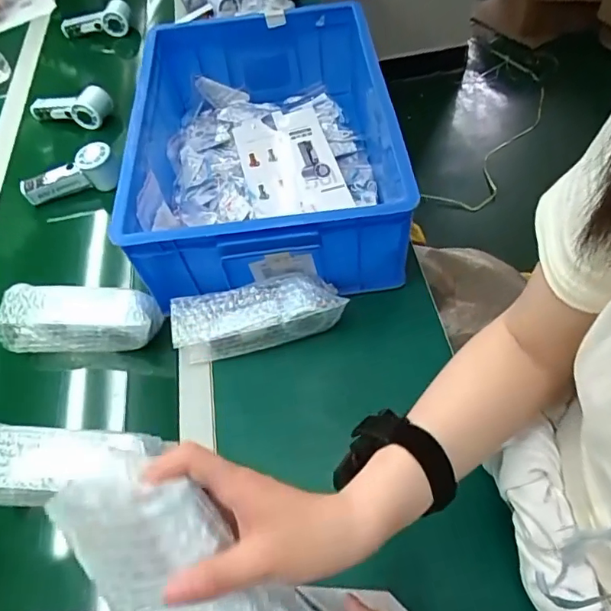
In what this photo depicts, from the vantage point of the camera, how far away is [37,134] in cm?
114.6

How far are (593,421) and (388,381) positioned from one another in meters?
0.443

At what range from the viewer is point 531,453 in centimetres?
39.5

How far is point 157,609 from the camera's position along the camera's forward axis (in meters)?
0.269

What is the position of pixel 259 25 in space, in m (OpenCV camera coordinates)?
(-0.071, -0.439, 0.776)

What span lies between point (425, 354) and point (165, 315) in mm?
366

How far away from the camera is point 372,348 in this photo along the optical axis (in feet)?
2.316

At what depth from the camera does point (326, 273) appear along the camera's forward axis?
25.07 inches

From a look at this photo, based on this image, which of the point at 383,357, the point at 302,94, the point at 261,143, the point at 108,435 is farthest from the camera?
the point at 302,94

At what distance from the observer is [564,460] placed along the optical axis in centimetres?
39.2

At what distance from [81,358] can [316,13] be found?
627 mm

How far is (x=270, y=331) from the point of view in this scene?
616 mm

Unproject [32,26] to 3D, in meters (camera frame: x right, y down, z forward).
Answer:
(-0.624, -0.641, 1.150)

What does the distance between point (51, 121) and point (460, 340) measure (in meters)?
0.911

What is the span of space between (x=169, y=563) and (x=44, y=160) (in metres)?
1.213

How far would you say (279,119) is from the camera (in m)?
0.807

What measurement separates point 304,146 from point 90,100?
419mm

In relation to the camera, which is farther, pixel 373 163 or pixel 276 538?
pixel 373 163

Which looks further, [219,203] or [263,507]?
[219,203]

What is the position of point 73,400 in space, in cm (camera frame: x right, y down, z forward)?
(-33.6, 13.7, 75.1)

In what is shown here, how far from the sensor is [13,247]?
1.433 m

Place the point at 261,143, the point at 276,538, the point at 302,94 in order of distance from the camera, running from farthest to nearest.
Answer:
the point at 302,94 > the point at 261,143 > the point at 276,538
